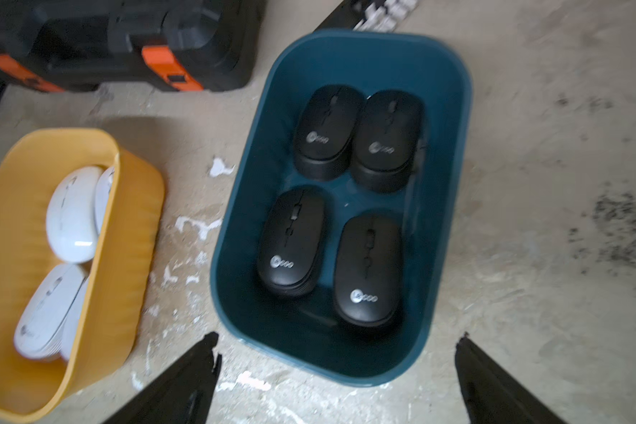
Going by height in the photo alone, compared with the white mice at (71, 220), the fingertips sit lower.
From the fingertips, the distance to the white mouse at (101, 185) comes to 13.0 inches.
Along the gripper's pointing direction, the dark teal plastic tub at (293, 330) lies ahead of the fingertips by 3.1 inches.
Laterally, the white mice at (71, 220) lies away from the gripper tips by 11.6 inches left.
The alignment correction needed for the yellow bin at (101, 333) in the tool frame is 8.3 inches left and 4.0 inches down.
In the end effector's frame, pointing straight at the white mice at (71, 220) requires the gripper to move down.
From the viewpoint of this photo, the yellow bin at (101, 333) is 8.7 inches away.
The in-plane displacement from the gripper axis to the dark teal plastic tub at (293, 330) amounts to 1.3 inches left and 3.3 inches down.
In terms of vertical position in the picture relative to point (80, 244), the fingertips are further down.
